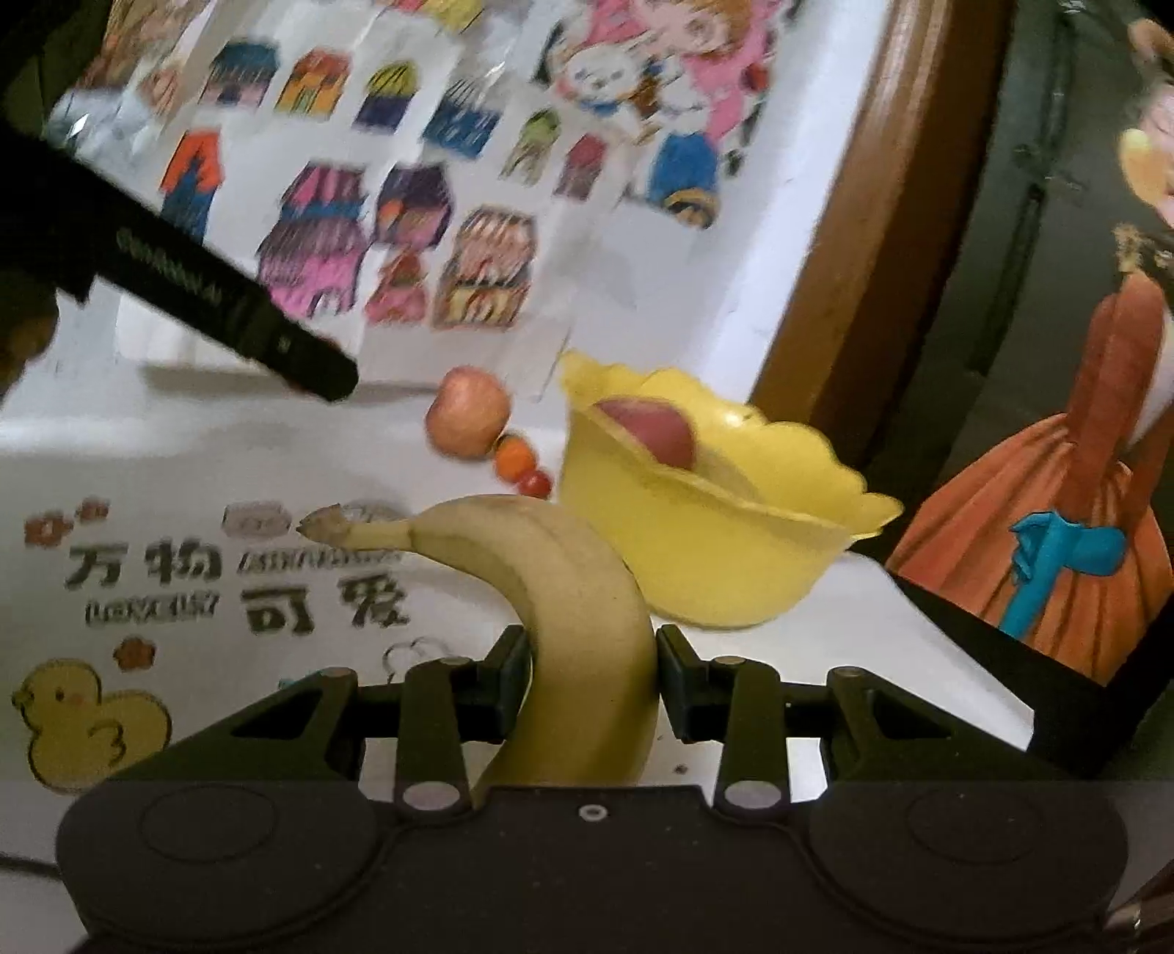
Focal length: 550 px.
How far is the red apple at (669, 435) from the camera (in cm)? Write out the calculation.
Actual span ~ 5.3 cm
Edge pixels: (624, 397), (695, 458)
Span in pixels = sqrt((695 - 624)**2 + (458 - 397)**2) = 94 px
Depth = focal length * actual span / span in pixels = 550 * 5.3 / 94 = 31.0 cm
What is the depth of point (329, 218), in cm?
30.1
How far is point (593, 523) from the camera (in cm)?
28.6
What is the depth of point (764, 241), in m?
0.558
